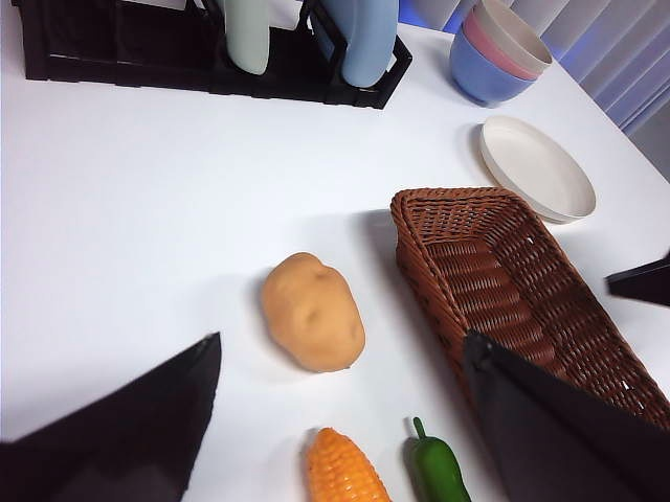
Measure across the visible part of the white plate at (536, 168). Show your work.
Physical size ≈ 19.6 cm
Edges: (480, 128), (591, 212)
Size in pixels = √((591 − 480)² + (212 − 128)²) = 139 px
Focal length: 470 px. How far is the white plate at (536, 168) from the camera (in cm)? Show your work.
Depth = focal length × physical size / size in pixels = 470 × 19.6 / 139 = 66.3 cm
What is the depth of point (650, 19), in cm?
111.3
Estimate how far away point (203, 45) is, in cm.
51.7
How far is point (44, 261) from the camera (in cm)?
33.3
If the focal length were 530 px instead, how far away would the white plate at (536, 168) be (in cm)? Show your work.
Depth = focal length × physical size / size in pixels = 530 × 19.6 / 139 = 74.7 cm
